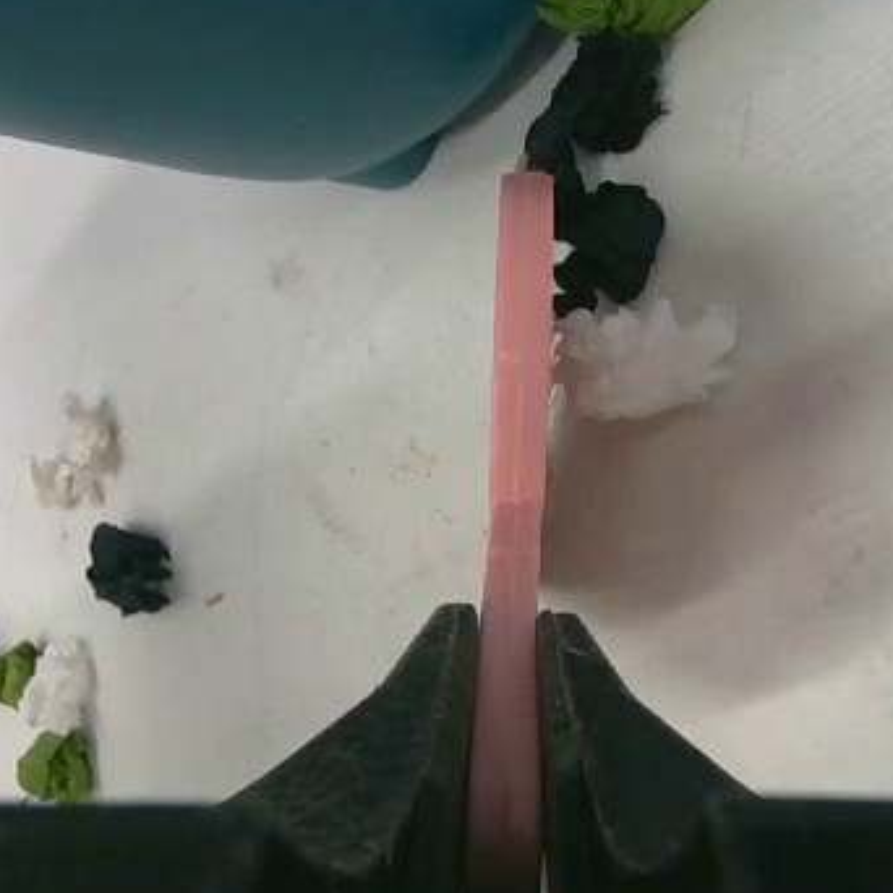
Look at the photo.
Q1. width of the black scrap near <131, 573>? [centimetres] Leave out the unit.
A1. 3.5

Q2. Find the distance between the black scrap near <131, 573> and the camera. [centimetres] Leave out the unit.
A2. 41.4

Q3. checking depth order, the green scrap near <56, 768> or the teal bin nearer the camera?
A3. teal bin

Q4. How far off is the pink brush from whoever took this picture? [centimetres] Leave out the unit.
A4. 11.7

